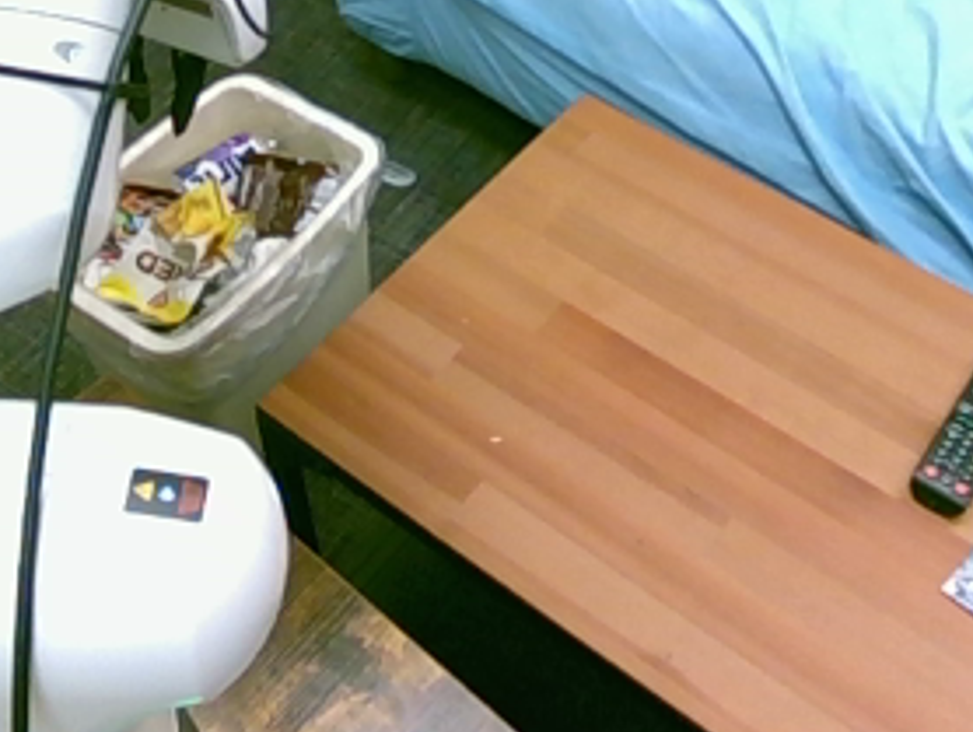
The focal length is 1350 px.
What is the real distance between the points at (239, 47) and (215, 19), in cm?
3.0
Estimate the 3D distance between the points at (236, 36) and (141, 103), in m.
0.157
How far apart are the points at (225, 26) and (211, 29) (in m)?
0.017
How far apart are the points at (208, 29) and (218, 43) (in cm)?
1.4
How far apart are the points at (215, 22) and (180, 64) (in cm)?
7.3
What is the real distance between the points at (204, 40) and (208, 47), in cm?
0.6
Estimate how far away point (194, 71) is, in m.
1.166
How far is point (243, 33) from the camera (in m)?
1.097
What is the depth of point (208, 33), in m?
1.114
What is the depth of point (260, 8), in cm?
111.1
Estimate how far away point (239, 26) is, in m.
1.092
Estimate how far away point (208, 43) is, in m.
1.120
